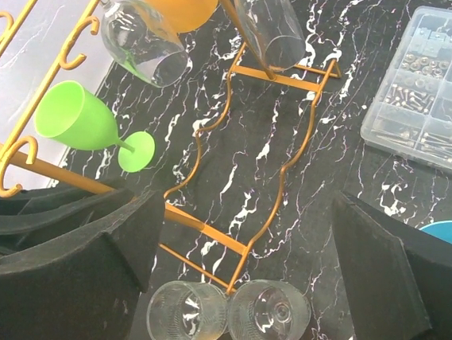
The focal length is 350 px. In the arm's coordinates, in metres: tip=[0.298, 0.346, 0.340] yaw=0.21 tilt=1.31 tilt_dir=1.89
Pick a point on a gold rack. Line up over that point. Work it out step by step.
Gold rack: at (1, 154)
Spot straight below the gripper: (337, 267)
Offset right in the picture ≈ -0.134 m
Offset up in the picture ≈ 0.033 m
Picture right, in the arm's axes = (cos(yaw), sin(yaw)) = (cos(0.21), sin(0.21)) = (0.978, 0.208)
Picture up, in the arm's axes = (-sin(yaw), cos(yaw)) = (-0.208, 0.978)
Move = offset right * picture right + offset up * picture up = -0.134 * (0.978, 0.208) + 0.033 * (-0.208, 0.978) = (-0.138, 0.004) m
Goal = tip + move = (0.298, 0.346) + (-0.138, 0.004) = (0.160, 0.350) m
Length of the move = sqrt((-0.138)^2 + 0.004^2) = 0.138 m
Lined up before the move (within 0.02 m)? 0.138 >= 0.02, so no
